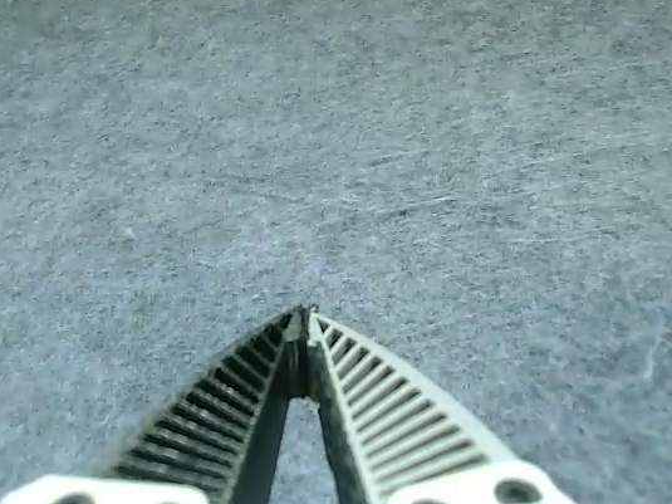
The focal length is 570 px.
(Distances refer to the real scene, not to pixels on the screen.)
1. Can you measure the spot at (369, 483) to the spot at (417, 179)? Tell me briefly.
Close to 5.9 inches.
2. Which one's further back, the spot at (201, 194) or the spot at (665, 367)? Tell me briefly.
The spot at (201, 194) is further.
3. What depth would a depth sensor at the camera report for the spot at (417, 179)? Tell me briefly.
8.5 inches or so.
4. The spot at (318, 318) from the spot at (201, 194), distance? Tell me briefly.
approx 5.0 inches
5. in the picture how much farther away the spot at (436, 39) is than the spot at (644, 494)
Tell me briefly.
It's 3.9 inches farther away.
